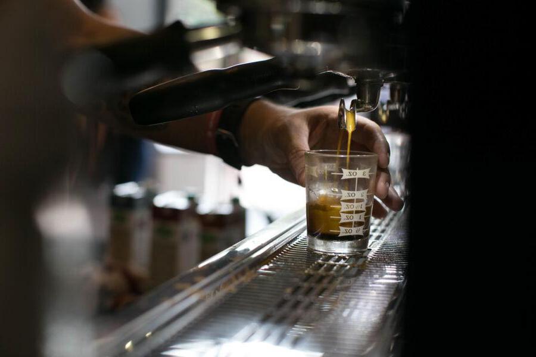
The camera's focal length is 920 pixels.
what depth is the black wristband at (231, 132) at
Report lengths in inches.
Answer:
I'd say 33.2 in.
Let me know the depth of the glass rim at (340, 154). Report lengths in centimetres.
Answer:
I'd say 66.4 cm.
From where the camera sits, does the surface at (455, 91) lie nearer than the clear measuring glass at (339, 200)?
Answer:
Yes.
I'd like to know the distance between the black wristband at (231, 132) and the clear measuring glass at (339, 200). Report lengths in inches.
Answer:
Roughly 8.4 in in a straight line.
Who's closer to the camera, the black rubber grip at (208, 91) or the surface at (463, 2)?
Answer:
Pretty sure it's the surface at (463, 2).
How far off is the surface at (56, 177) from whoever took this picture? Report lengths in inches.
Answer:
Somewhere near 47.9 in.
